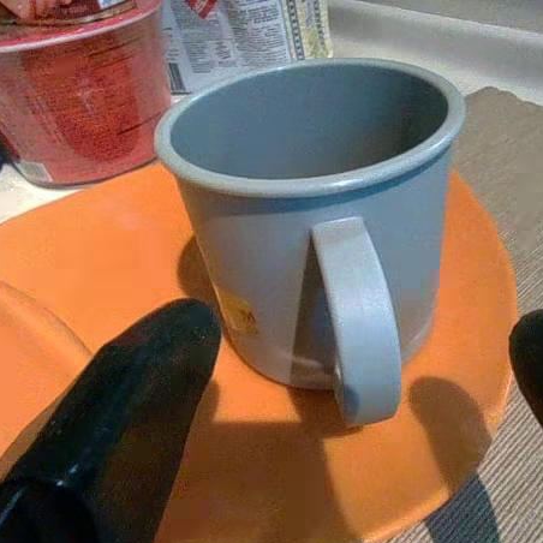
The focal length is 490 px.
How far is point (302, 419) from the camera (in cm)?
15.0
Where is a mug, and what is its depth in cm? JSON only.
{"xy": [314, 216], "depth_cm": 10.7}
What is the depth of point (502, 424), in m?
0.15
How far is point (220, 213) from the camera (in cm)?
11.5
